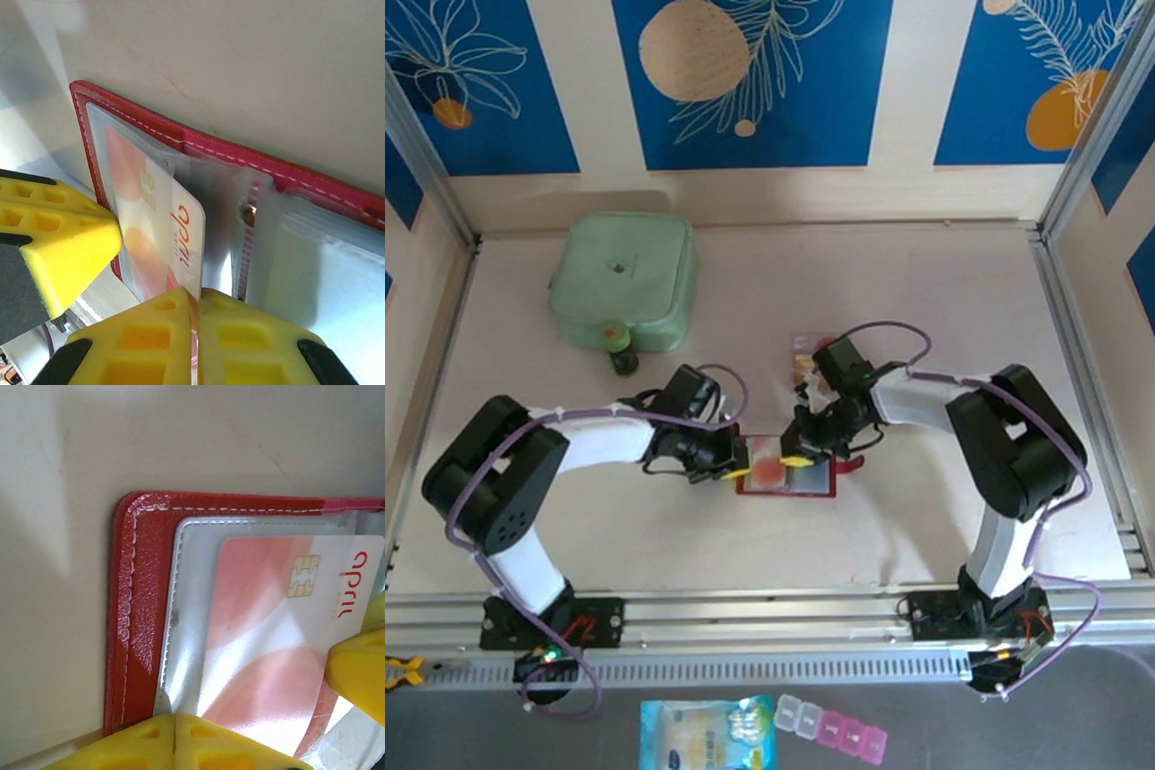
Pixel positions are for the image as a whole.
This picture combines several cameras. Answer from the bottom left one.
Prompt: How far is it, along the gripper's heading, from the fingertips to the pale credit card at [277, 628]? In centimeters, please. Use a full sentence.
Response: Counting only the direction the gripper points, the pale credit card at [277, 628] is ahead of the jaw tips by 1.2 cm.

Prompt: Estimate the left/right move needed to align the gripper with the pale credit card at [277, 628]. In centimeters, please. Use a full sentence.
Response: The side-to-side move that centers the gripper on the pale credit card at [277, 628] is 2.7 cm to the right.

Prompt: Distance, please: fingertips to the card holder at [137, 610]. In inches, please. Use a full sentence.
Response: Measured at the fingertips, my distance to the card holder at [137, 610] is 1.6 in.

